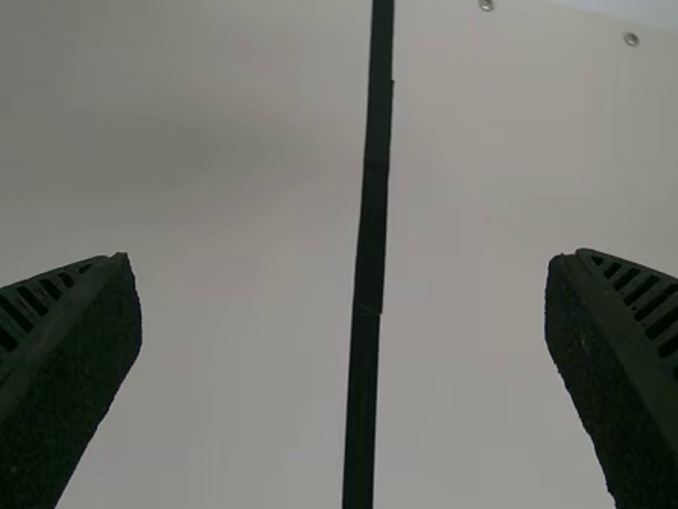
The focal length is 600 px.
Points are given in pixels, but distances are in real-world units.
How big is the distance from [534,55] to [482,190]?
14.1cm

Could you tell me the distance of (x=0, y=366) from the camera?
0.08m

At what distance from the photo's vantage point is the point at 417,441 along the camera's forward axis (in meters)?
0.36

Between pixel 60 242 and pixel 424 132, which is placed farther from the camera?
pixel 424 132

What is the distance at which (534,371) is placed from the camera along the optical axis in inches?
15.32

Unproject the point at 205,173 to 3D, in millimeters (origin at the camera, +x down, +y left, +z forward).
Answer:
(-52, 85, 389)

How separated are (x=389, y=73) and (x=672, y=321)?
38.4cm

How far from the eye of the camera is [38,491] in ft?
0.27

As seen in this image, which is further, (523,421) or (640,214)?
(640,214)

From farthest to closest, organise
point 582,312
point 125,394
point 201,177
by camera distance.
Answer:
point 201,177, point 125,394, point 582,312

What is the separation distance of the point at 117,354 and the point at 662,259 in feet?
1.43

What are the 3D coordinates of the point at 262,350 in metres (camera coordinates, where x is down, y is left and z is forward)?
(0.056, 0.045, 0.361)

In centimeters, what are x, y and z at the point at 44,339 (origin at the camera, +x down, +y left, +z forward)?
(1.2, 4.2, 9.0)

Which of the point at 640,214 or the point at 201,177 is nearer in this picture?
the point at 201,177

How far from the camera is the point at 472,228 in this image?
414 mm

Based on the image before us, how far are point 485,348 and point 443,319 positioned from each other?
3.4 centimetres

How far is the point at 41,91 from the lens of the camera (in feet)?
1.27

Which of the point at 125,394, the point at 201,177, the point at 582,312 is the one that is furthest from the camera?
the point at 201,177

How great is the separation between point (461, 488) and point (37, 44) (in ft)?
1.27

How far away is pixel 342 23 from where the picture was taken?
448 mm

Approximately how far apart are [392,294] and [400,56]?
187 millimetres

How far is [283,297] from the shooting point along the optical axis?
0.37 m

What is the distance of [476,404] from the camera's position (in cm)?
37.5
